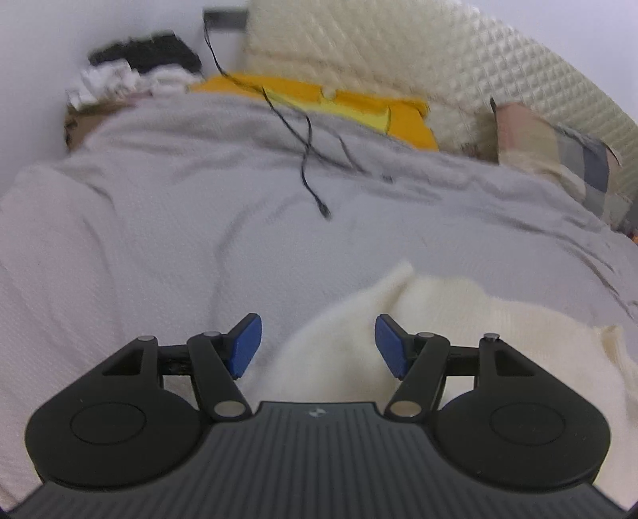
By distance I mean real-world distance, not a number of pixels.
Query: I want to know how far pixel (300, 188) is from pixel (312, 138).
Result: 148 mm
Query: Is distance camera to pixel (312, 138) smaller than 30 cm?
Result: No
